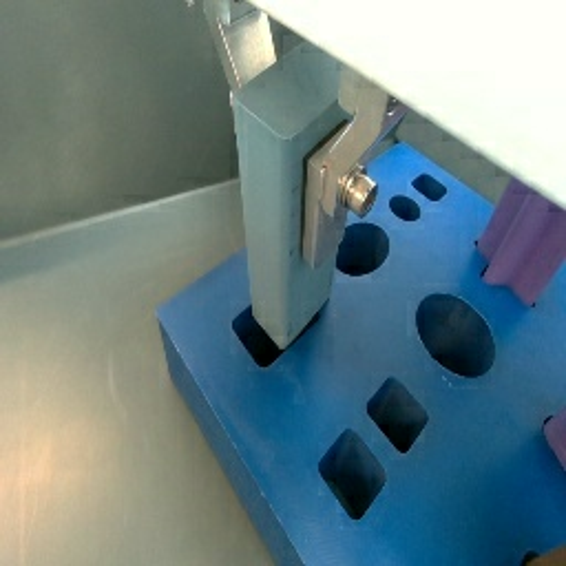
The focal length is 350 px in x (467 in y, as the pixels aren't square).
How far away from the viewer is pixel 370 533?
134mm

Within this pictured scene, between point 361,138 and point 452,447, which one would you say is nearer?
point 361,138

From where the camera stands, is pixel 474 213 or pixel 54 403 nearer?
pixel 54 403

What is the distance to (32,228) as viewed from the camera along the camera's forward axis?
27.4 centimetres

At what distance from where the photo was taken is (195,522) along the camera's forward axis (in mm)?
177

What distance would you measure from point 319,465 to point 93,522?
0.12m

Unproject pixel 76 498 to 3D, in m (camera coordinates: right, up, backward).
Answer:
(-0.105, -0.085, -0.179)

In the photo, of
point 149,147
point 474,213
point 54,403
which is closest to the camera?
point 54,403

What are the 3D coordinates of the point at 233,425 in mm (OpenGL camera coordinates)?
(-19, -48, -153)

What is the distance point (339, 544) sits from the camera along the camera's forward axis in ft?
0.43

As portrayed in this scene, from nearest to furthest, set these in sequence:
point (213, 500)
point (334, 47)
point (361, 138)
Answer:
point (334, 47) < point (361, 138) < point (213, 500)

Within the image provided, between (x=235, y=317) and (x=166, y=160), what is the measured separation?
0.17m

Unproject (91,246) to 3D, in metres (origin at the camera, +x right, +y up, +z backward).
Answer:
(-0.148, 0.022, -0.274)

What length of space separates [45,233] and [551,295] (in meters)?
0.37

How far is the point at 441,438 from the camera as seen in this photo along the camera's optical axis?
0.16 meters

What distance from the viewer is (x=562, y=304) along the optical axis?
20.8 centimetres

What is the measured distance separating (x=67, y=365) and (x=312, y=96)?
20.0cm

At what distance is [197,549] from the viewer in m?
0.17

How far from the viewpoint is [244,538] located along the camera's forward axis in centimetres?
17.5

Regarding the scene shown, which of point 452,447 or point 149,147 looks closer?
point 452,447

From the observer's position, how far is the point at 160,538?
173mm

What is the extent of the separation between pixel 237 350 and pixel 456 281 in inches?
5.43

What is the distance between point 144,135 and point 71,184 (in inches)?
2.55
